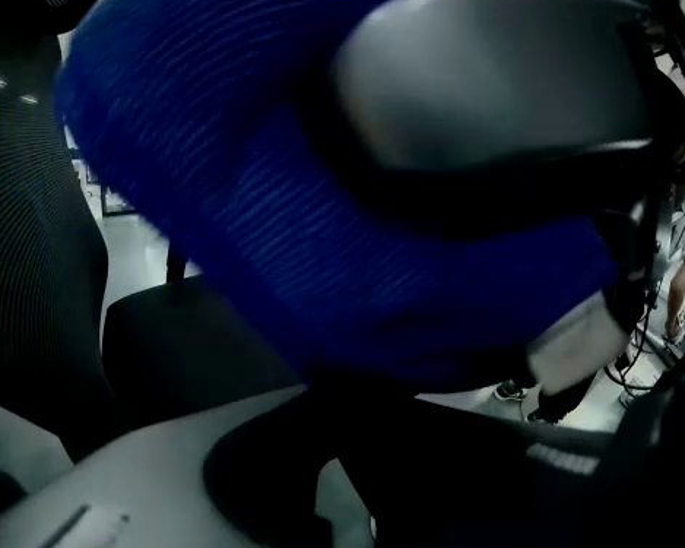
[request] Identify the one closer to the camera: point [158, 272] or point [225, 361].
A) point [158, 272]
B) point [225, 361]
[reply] B) point [225, 361]
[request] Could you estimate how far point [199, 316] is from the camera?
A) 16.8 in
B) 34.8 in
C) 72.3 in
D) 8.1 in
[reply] A) 16.8 in
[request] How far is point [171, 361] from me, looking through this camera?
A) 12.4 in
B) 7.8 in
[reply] A) 12.4 in
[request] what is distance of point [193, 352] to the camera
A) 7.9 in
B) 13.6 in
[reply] B) 13.6 in
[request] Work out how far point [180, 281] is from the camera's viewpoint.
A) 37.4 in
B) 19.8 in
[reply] B) 19.8 in
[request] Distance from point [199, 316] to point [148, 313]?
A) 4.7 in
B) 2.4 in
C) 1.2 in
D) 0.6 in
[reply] A) 4.7 in
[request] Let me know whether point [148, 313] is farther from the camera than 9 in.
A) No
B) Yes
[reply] B) Yes
